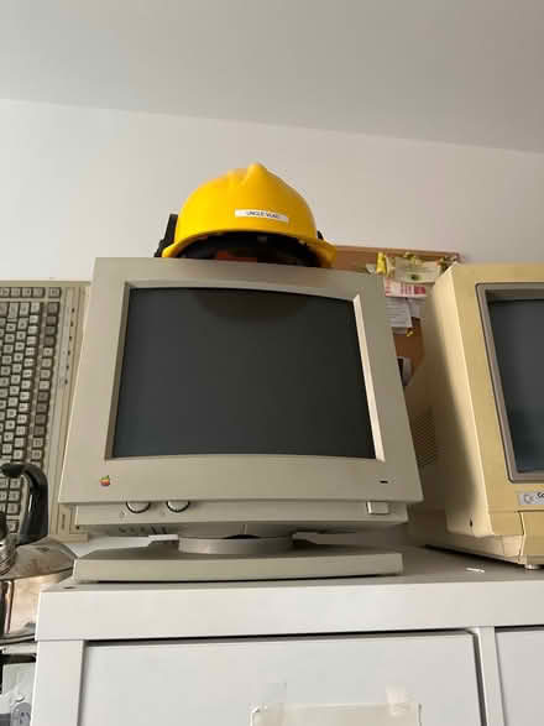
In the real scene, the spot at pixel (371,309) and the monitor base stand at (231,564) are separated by 37.8 centimetres, point to point.
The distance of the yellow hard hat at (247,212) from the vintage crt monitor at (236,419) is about 26.2 centimetres.
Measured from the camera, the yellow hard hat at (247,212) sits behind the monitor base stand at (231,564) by 15.0 centimetres.
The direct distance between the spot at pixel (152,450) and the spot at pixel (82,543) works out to 50.9 centimetres.
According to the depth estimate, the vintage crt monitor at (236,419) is 83.6 centimetres from the camera.
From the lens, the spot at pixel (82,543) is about 123.3 centimetres away.
